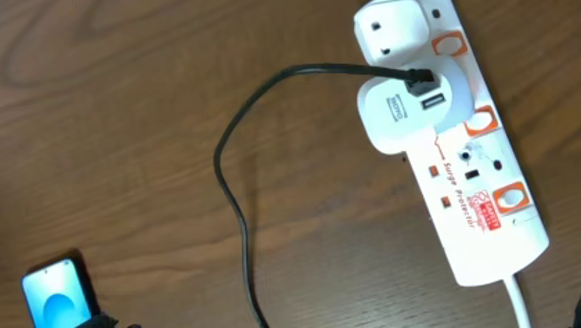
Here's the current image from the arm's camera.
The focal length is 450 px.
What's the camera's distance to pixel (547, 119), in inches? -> Around 11.5 inches
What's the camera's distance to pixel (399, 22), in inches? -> Around 11.8 inches
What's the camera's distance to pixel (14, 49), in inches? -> Around 18.3 inches
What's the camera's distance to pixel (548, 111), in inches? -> Around 11.5 inches
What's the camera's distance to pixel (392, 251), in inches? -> Around 13.1 inches
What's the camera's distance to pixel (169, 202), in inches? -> Around 15.9 inches
